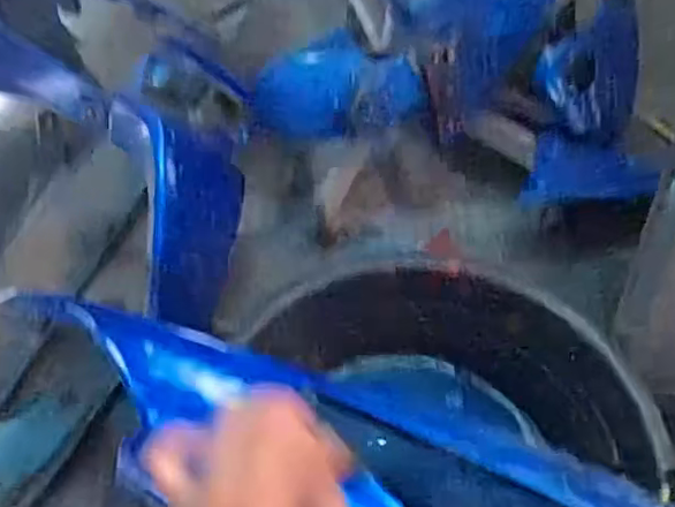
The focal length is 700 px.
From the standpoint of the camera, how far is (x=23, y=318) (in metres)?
0.778

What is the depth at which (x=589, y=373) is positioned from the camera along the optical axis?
538 millimetres

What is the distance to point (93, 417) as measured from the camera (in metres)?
0.744

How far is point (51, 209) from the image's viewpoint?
818mm

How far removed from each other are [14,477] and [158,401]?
0.342 meters

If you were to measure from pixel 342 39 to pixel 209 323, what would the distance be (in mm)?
328

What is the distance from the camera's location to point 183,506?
1.219 feet

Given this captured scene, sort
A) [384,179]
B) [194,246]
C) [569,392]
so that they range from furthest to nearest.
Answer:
[384,179]
[194,246]
[569,392]

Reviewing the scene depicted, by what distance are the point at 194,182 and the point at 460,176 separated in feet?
1.137

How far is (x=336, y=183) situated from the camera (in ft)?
2.668

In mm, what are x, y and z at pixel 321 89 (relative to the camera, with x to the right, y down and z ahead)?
(-17, -178, 766)

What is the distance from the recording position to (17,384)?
0.763m

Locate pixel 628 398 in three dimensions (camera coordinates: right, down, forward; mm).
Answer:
(211, 105, 512)

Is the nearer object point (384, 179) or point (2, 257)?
point (2, 257)

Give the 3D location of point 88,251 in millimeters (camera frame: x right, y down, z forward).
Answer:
(-293, -2, 828)

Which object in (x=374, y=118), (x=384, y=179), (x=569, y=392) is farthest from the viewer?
(x=384, y=179)

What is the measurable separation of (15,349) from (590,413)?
0.591 meters

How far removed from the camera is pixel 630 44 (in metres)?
0.889

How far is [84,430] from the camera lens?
738mm

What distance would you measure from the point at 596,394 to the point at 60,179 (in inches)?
24.70

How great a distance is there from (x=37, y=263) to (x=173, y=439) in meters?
0.499

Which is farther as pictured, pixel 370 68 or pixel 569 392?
pixel 370 68
